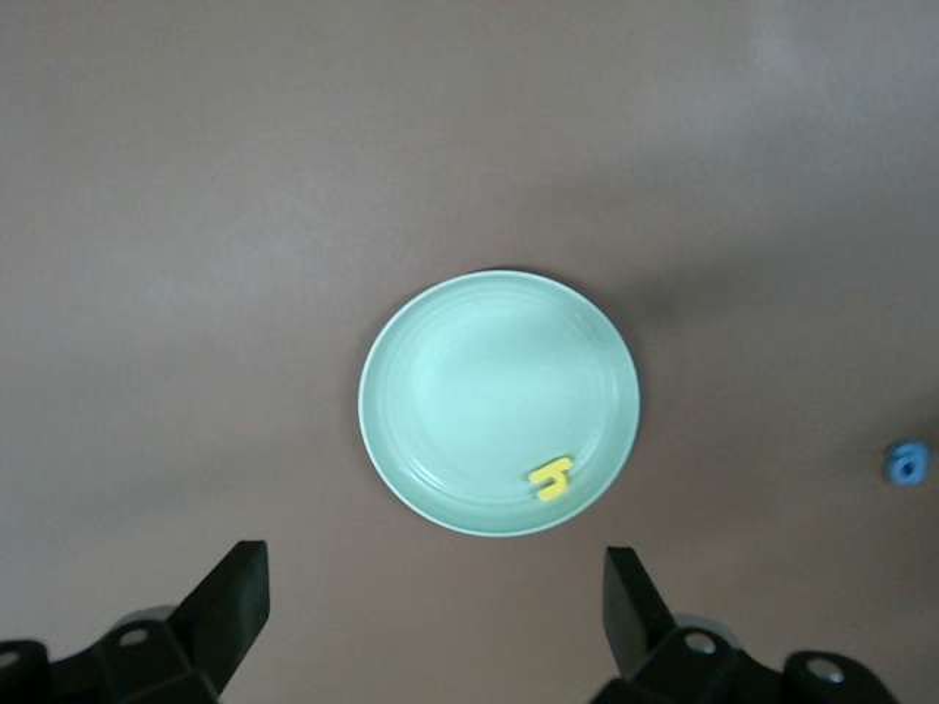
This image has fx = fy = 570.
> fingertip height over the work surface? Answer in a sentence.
The tips are 26.5 centimeters up.
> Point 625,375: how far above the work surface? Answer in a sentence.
Its height is 2.2 centimeters.
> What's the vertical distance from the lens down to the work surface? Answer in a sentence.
The camera is at 41.0 centimeters.
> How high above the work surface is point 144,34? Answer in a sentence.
Its height is 0.0 centimeters.
